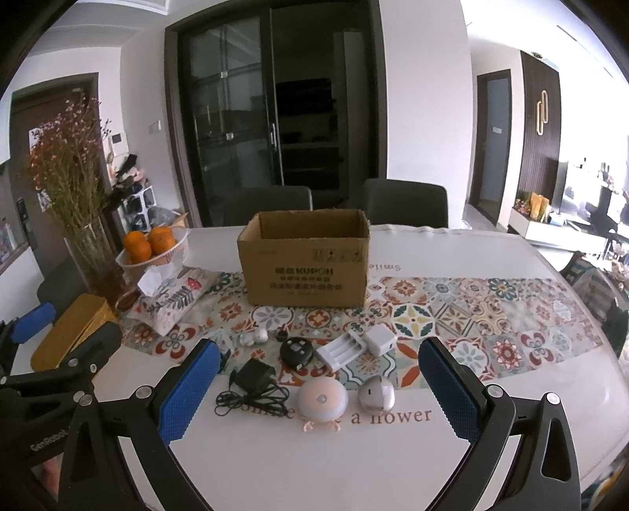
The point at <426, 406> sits 11.3 inches from the camera.
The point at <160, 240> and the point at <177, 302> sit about 9.4 inches from each other.
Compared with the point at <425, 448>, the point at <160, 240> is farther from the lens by 13.1 inches.
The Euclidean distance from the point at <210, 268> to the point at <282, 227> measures 10.1 inches.
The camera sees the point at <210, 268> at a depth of 24.8 inches.
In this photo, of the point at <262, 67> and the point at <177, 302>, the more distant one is the point at <262, 67>.
